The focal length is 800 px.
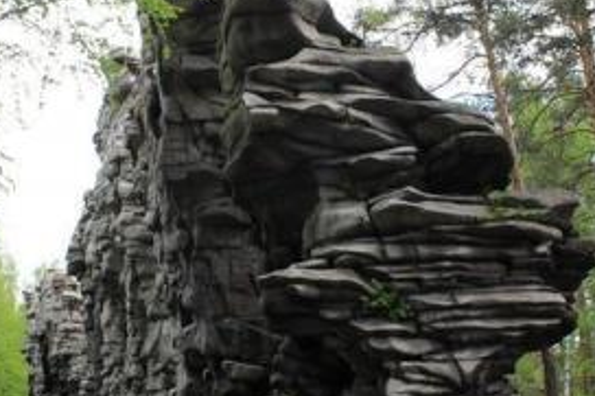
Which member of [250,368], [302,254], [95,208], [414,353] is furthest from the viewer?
[95,208]

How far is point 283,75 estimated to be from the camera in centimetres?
1216

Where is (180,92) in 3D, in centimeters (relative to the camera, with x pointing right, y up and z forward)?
(-267, 240, 1838)

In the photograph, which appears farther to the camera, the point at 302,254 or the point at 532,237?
the point at 302,254

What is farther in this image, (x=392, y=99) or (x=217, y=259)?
(x=217, y=259)

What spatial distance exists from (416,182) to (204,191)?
809cm

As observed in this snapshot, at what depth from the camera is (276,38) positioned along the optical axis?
43.6 feet

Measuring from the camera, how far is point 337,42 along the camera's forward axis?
1340 cm

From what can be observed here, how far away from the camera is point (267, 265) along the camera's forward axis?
14.7m

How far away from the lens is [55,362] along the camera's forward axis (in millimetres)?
39014

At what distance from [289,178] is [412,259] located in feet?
9.36

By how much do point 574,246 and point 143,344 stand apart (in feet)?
64.1

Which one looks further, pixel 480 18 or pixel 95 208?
pixel 95 208

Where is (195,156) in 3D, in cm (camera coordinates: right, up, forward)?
(-235, 96, 1860)

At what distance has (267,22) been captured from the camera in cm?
1327

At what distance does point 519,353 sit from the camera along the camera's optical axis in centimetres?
1097

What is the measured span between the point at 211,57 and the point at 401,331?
9.38 meters

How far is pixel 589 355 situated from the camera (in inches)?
1090

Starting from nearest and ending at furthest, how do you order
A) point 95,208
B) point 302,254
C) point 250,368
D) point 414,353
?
point 414,353 < point 302,254 < point 250,368 < point 95,208

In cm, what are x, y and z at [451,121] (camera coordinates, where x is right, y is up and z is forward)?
(231, 114, 1192)

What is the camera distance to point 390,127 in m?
12.0

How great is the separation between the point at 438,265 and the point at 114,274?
22.6m

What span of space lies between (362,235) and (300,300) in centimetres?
134
